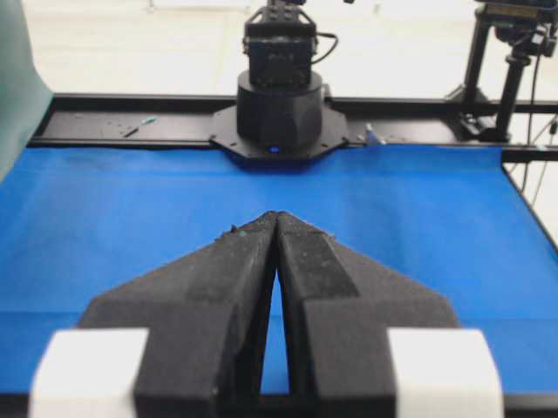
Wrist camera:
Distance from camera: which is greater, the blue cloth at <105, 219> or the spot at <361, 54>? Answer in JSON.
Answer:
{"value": "spot at <361, 54>"}
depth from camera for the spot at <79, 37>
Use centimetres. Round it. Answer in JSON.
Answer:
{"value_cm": 325}
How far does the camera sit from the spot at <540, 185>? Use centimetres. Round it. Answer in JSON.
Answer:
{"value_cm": 72}
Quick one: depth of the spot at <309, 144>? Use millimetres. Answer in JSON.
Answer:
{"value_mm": 767}
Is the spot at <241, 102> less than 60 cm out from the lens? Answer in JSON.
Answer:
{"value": false}
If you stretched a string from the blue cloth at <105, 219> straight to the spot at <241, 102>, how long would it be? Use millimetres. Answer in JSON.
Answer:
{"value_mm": 246}
